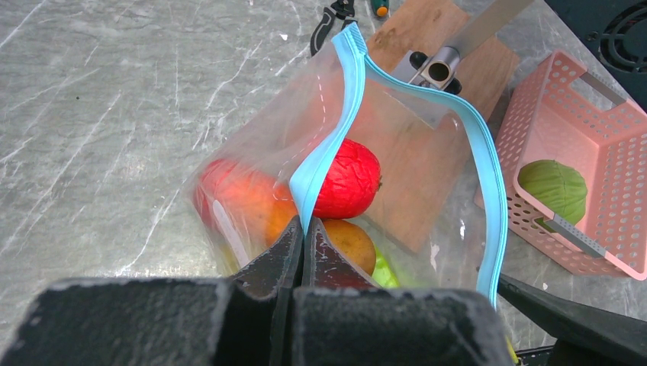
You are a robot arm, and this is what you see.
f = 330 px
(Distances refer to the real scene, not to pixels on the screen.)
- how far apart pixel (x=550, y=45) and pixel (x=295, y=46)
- Approximately 534mm
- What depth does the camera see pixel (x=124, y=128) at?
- Approximately 356mm
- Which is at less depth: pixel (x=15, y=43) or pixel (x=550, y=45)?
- Pixel (x=15, y=43)
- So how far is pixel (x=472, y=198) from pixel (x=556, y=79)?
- Approximately 266mm
